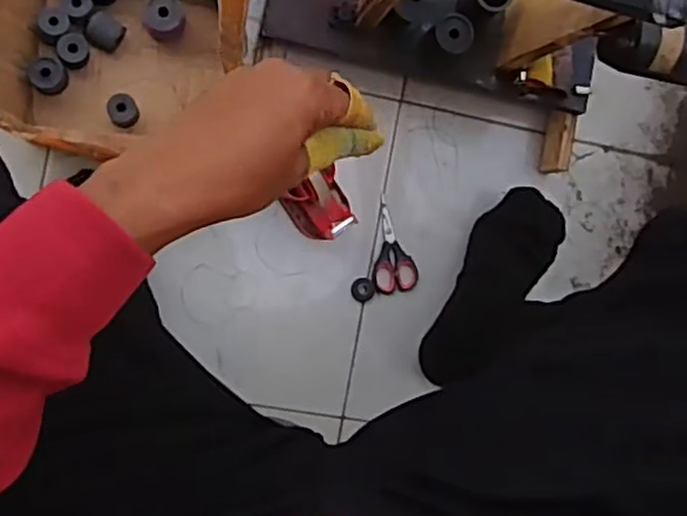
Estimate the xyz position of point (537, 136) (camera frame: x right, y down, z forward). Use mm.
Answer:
(255, -164, 945)

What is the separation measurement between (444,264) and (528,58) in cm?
27.4

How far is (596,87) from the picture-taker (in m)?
0.940

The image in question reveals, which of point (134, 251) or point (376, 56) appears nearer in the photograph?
point (134, 251)

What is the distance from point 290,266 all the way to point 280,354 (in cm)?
10.8

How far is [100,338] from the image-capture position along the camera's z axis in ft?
1.589

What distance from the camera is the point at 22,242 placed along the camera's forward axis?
0.345 metres

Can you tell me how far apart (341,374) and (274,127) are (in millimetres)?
559

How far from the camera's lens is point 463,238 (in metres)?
0.912

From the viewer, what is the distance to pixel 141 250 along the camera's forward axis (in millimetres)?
364

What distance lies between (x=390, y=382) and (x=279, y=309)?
0.165 m

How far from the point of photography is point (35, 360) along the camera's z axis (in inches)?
14.02

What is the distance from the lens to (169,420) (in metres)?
0.509

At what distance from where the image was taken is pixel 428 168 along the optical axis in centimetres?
91.1

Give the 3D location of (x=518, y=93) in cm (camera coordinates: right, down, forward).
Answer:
(20.8, -19.9, 84.8)

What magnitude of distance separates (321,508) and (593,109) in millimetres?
647

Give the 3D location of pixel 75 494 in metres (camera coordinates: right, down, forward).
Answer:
(-0.172, 0.149, 0.464)

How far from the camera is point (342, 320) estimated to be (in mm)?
898

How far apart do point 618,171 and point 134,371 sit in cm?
71.7
